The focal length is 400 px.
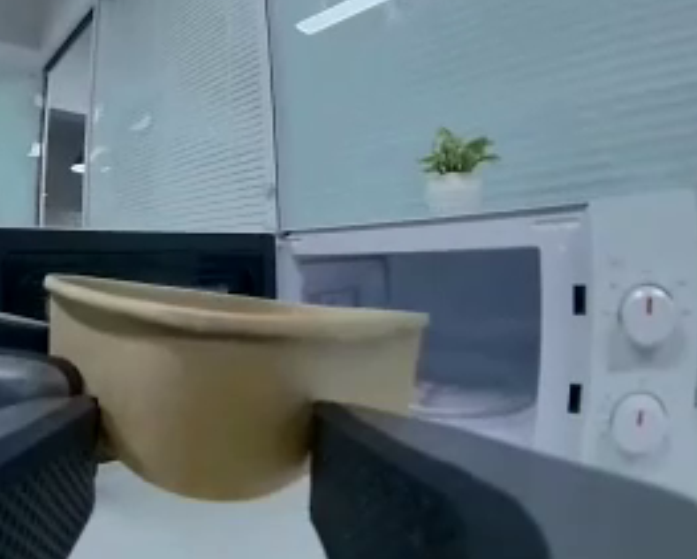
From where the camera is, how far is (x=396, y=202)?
0.745 metres

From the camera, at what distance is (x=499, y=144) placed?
643 mm

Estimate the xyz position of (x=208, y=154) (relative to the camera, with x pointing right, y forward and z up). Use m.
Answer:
(-0.367, 1.002, 0.336)

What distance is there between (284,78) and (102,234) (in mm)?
685

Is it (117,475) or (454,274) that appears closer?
(117,475)

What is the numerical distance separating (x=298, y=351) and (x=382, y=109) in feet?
2.385

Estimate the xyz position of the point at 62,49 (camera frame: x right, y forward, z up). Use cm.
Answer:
(-157.5, 164.5, 133.7)

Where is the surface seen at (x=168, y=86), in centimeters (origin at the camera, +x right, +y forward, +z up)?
(-54.6, 108.9, 62.1)

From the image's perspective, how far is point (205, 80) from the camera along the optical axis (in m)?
0.995

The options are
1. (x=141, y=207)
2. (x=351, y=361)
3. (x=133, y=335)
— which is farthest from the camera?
(x=141, y=207)

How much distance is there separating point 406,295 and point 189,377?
2.046 feet

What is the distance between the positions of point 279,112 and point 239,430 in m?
0.886

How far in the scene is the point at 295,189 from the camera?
2.819ft

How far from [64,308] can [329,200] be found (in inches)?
29.46

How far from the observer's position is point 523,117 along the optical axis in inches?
24.35

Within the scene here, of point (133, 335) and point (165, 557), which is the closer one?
point (133, 335)

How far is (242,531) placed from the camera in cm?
30.0

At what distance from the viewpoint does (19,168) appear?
1.760m

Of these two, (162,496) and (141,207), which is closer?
(162,496)

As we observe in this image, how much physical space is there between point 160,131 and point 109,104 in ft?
1.501

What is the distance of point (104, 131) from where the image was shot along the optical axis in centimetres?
133.2

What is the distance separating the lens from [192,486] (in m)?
0.091

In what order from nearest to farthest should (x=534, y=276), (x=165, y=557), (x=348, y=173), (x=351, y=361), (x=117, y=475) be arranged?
(x=351, y=361) → (x=165, y=557) → (x=117, y=475) → (x=534, y=276) → (x=348, y=173)
